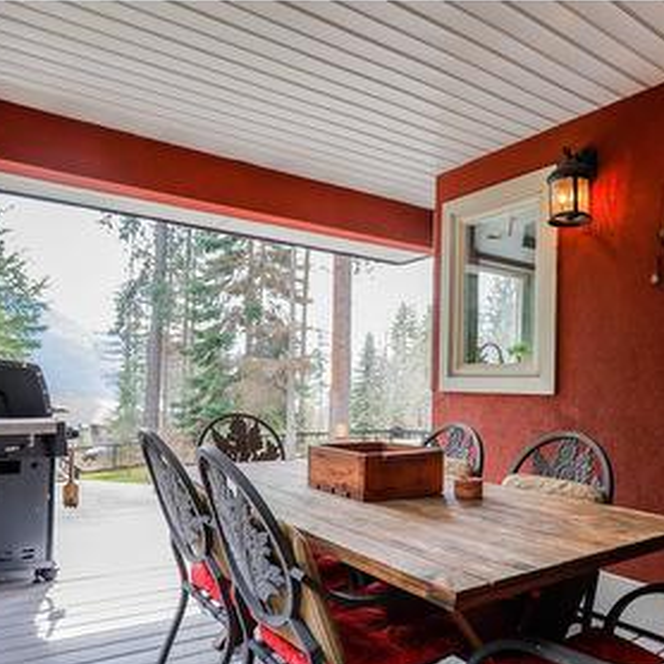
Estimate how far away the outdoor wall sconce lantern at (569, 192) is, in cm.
295.1
